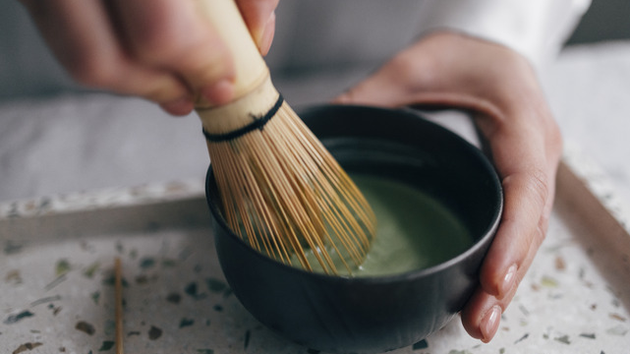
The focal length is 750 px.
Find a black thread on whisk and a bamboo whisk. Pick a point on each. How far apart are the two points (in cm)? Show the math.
Black thread on whisk: pixel (248, 127), depth ≈ 25.1 cm
Bamboo whisk: pixel (275, 158), depth ≈ 26.1 cm
Offset across the image ≈ 1.4 cm
Depth offset = 26.1 − 25.1 = 1.0 cm
Total distance = √(offset across the image² + depth offset²) = √(1.4² + 1.0²) = 1.7 cm
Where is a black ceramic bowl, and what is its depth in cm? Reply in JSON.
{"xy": [389, 294], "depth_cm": 24.1}
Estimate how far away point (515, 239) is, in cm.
27.0
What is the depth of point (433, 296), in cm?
24.9
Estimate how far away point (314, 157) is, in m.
0.280
